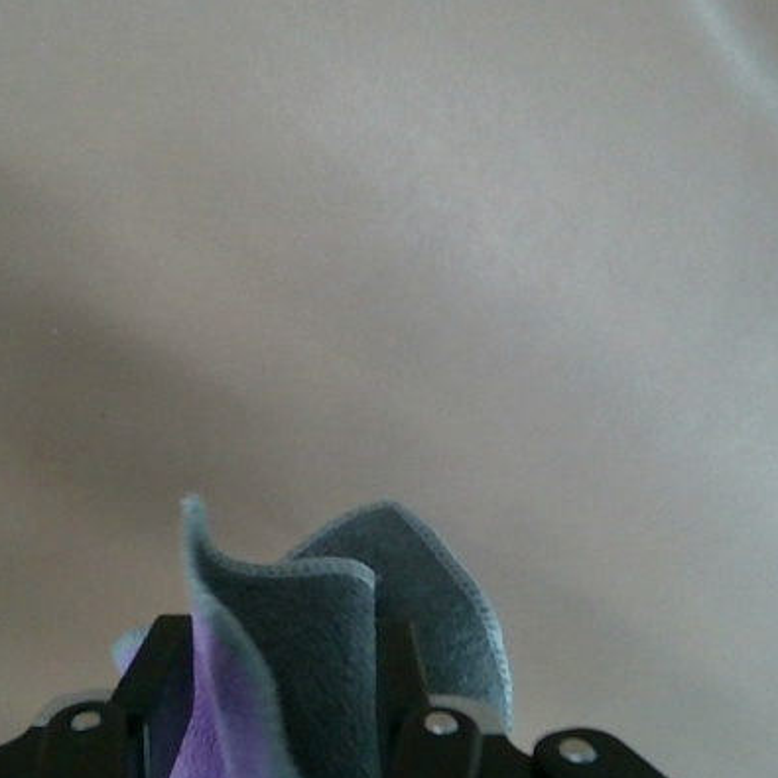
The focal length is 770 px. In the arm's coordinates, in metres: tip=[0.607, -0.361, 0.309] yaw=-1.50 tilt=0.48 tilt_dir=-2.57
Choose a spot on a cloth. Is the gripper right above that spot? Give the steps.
Cloth: at (286, 708)
Where the gripper would land: (283, 689)
Error right in the image: about -0.001 m
Error up in the image: about 0.008 m, after correcting for the viewing angle (in raw pixels, the point is below the landing spot)
Image right, in the arm's axes = (cos(yaw), sin(yaw)) = (cos(-1.50), sin(-1.50)) = (0.071, -0.997)
Image up, in the arm's axes = (-sin(yaw), cos(yaw)) = (0.997, 0.071)
Move = error right * image right + error up * image up = -0.001 * (0.071, -0.997) + 0.008 * (0.997, 0.071) = (0.008, 0.002) m
Goal = tip + move = (0.607, -0.361) + (0.008, 0.002) = (0.615, -0.359) m
Distance to move = sqrt(0.008^2 + 0.002^2) = 0.008 m
Lined up (within 0.02 m)? 0.008 < 0.02, so yes
